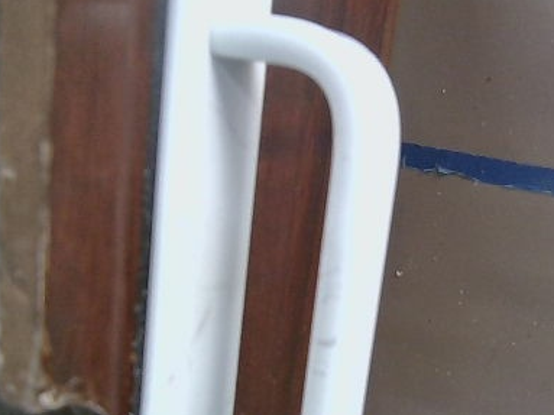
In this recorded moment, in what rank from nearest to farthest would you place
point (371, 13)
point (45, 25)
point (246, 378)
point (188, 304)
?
point (45, 25), point (188, 304), point (246, 378), point (371, 13)

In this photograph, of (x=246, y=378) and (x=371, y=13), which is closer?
(x=246, y=378)

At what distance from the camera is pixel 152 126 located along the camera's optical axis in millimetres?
120

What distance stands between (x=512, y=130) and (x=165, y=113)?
163 mm

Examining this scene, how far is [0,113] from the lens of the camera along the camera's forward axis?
10.9 centimetres

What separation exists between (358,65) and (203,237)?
0.04 m

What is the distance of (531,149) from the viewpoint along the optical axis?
0.24m

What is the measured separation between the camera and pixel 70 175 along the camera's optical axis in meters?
0.11

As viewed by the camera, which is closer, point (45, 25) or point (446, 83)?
point (45, 25)

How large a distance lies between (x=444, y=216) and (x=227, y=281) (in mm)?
145

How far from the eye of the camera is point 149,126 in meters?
0.12

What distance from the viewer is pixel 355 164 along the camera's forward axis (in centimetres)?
11.0

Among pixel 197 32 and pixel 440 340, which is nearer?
pixel 197 32

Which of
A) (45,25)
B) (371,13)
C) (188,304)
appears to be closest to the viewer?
(45,25)

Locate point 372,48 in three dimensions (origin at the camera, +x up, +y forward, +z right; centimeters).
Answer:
(5.8, 24.8, 3.5)

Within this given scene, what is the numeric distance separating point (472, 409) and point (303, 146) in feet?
0.46

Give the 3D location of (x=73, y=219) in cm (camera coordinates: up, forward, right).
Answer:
(-0.2, 11.0, -3.2)

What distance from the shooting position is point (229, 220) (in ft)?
0.43

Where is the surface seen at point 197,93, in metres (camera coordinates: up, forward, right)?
(0.020, 0.122, -0.014)

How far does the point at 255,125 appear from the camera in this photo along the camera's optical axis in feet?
0.46

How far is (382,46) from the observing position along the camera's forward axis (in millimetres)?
257

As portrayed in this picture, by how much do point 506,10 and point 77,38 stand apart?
0.596ft

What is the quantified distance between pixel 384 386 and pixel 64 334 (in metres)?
0.19
